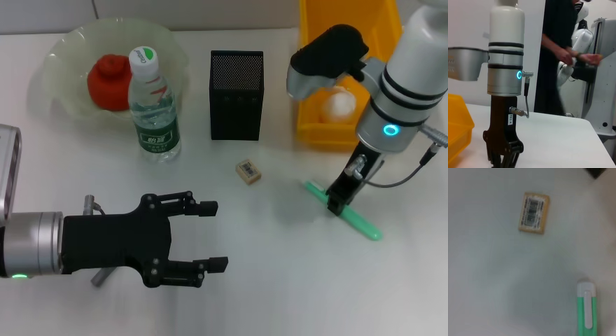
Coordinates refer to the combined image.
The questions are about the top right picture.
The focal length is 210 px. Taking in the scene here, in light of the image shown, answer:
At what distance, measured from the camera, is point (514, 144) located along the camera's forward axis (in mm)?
335

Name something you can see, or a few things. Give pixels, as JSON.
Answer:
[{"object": "person", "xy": [560, 52]}]

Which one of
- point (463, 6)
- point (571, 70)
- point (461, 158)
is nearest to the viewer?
point (461, 158)

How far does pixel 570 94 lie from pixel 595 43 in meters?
0.93

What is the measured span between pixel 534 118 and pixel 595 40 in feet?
4.89

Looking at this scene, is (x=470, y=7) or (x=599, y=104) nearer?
(x=470, y=7)

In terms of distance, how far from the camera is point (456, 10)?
30.56 inches

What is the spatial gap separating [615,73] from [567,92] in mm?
857

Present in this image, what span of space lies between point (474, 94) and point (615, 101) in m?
1.63

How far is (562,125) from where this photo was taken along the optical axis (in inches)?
27.22

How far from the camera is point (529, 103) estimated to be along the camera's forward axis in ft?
2.73

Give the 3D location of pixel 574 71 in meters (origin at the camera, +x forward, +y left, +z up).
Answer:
(1.989, -0.392, 0.117)

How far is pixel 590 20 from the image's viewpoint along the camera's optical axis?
106.44 inches

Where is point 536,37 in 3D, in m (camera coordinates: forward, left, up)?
(0.790, -0.015, 0.171)

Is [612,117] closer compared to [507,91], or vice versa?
[507,91]

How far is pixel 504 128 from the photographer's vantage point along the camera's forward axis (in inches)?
13.07

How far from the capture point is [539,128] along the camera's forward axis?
0.64 metres

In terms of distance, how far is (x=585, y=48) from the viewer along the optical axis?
1891 mm
